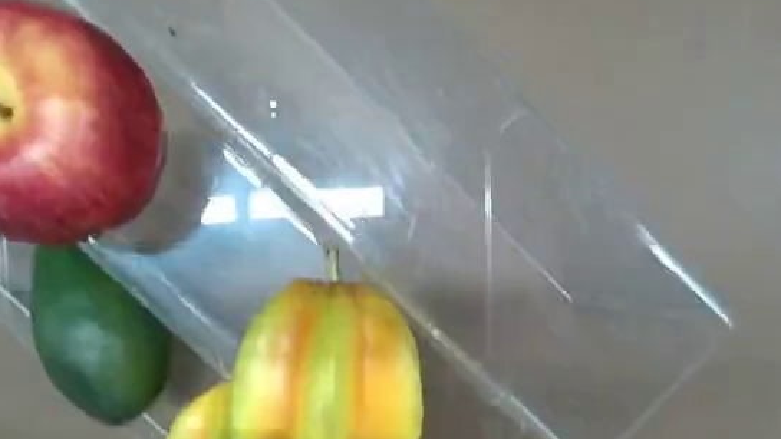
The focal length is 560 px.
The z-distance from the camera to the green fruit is 25 centimetres.
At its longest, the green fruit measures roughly 8 centimetres.
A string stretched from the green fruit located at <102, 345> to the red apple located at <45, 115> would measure 12 centimetres.
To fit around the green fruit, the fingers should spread 5 centimetres.
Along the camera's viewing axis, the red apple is 17 centimetres out.
